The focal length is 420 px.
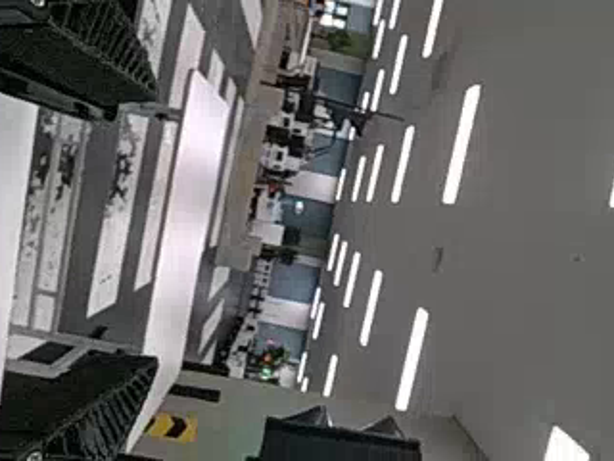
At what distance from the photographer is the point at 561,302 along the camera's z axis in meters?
2.326

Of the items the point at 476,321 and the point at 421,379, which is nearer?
the point at 476,321

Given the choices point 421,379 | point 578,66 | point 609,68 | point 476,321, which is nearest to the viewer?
point 609,68

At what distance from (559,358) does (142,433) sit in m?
2.426

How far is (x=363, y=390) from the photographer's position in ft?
20.269

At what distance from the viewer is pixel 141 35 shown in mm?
2391

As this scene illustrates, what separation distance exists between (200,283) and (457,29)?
499.5 centimetres

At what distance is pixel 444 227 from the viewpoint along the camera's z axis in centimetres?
439.5

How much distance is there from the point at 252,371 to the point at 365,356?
554.7 centimetres

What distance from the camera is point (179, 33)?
304.8 centimetres

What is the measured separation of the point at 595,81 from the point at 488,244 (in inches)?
54.64

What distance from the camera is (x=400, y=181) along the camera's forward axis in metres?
6.777

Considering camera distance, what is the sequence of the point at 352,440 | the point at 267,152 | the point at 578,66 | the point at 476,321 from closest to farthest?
the point at 352,440 < the point at 578,66 < the point at 476,321 < the point at 267,152

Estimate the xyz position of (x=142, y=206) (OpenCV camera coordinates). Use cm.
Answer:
(-119.9, -17.6, 306.9)

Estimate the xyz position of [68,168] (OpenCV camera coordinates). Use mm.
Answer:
(-1138, -298, 1998)

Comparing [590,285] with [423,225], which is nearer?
[590,285]

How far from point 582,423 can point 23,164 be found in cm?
247.0

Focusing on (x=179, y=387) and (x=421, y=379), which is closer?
(x=179, y=387)

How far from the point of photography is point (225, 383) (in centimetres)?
296.9

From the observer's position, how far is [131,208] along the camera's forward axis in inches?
112.91

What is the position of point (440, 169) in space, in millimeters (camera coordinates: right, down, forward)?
(1596, -725, 4937)

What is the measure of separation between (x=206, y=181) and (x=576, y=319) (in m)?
2.024

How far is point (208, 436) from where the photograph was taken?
2.510 m
